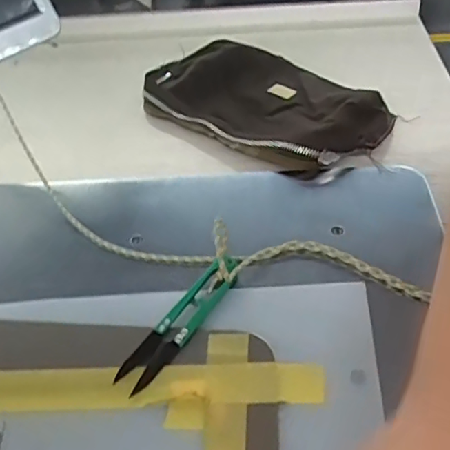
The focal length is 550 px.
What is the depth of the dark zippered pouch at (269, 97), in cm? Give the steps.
Edge pixels: (146, 72), (370, 154)
Real size ≈ 23.6 cm
Size in the image = √((370 − 146)² + (154 − 72)²) = 239 px
Depth = focal length × real size / size in the image = 550 × 23.6 / 239 = 54.3 cm
